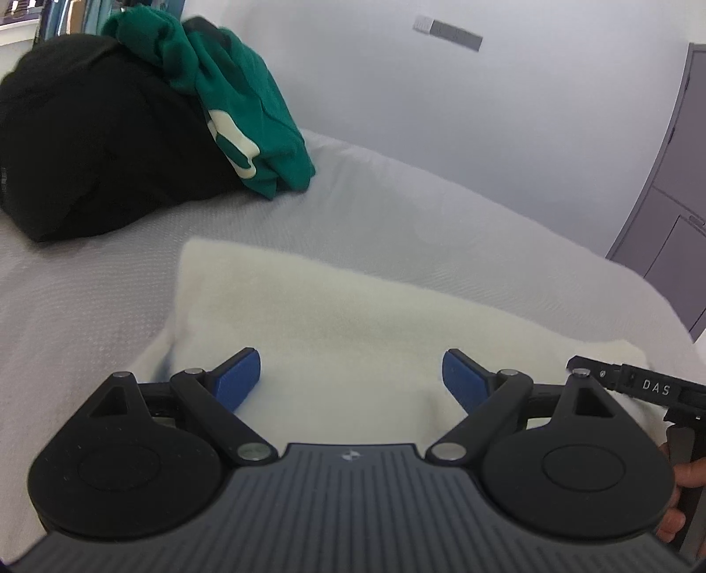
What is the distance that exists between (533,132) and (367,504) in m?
1.84

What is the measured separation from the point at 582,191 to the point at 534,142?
0.40 meters

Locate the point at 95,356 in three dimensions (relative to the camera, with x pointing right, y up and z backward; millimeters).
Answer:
(-202, -63, -189)

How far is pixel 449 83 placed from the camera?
142.3cm

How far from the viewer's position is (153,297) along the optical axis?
0.26 meters

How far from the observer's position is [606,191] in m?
1.42

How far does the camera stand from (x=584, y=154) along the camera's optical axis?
137.4 cm

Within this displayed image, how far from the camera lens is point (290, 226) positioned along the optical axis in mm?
409

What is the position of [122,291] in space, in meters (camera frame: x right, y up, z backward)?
(-0.215, -0.014, -0.246)

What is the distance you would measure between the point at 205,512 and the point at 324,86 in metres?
1.88

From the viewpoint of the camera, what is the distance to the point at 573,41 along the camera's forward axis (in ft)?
3.56

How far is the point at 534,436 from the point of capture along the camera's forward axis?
2.35 inches

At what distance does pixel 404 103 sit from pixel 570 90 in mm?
923

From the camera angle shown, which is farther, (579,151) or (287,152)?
(579,151)

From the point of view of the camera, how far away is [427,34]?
1.31 m

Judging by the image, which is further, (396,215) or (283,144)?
(396,215)

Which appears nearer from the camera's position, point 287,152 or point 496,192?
point 287,152

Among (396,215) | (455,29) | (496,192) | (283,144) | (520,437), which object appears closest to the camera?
(520,437)

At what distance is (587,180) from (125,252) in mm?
1986

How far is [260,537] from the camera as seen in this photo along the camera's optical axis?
0.04 m

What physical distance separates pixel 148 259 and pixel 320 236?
0.683 ft

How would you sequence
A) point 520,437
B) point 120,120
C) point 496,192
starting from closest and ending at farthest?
1. point 520,437
2. point 120,120
3. point 496,192

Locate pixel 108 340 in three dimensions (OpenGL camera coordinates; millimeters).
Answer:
(-199, -52, -205)
